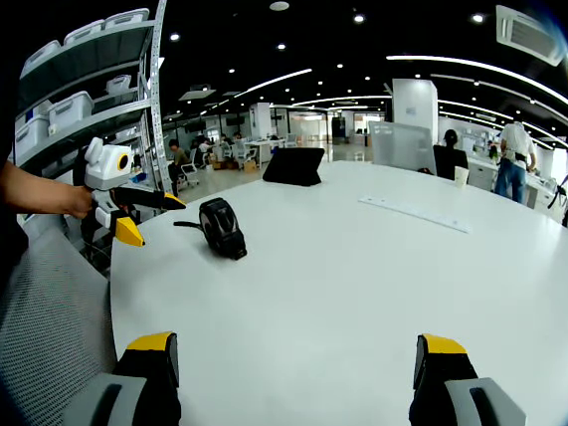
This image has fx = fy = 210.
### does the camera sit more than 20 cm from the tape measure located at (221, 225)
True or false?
True.

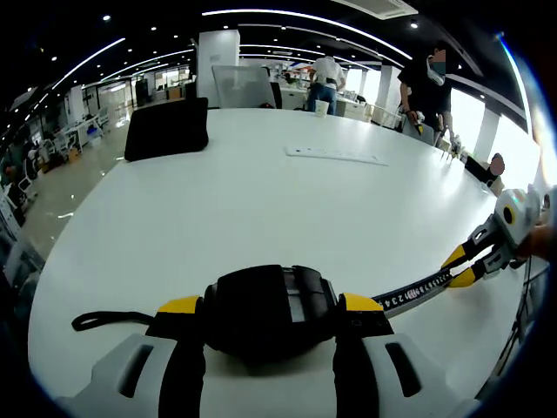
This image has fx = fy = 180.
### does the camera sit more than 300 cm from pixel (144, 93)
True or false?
True.

